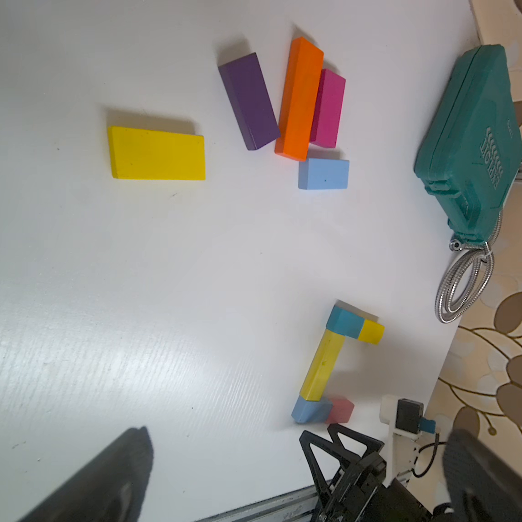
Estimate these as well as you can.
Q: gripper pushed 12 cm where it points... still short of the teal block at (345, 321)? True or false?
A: True
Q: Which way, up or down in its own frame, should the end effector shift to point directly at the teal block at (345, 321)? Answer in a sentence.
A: In gripper coordinates, pointing straight at the teal block at (345, 321) requires the gripper to move down.
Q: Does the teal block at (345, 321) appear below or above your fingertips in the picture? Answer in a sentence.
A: The teal block at (345, 321) appears above the fingertips in the picture.
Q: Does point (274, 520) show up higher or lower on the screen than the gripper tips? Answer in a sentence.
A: Point (274, 520) is lower in the photo.
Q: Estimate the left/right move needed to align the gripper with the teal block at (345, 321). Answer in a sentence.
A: The off-center distance of the teal block at (345, 321) from the gripper centerline is 6.1 cm to the right.
